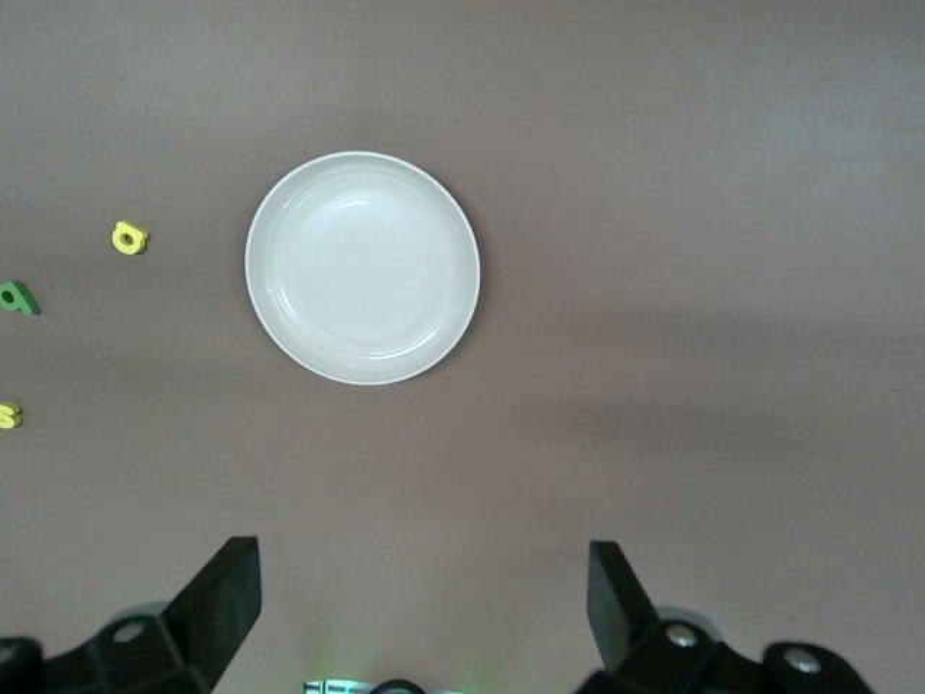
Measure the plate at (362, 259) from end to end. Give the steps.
Real size ≈ 19.7 cm
Endpoints: (246, 268), (479, 268)
Size in pixels = 479 - 246 = 233 px
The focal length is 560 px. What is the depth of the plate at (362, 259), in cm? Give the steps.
Depth = focal length × real size / size in pixels = 560 × 19.7 / 233 = 47.3 cm
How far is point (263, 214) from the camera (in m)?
0.46
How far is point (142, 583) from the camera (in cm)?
60.4
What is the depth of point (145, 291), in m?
0.51
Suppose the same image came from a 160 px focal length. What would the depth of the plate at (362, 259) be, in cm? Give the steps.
Depth = focal length × real size / size in pixels = 160 × 19.7 / 233 = 13.5 cm
